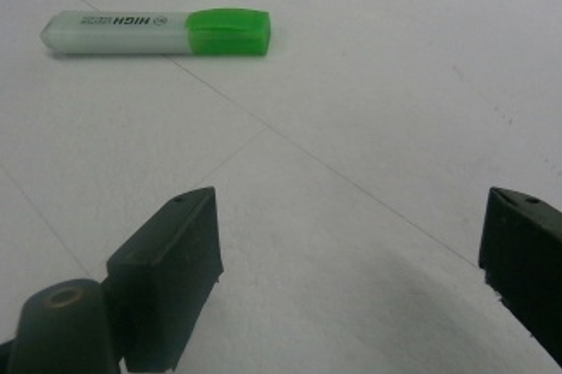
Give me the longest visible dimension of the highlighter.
I make the highlighter about 120 mm.
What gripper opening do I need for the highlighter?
Maybe 22 mm.
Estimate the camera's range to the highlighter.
189 mm from the camera.
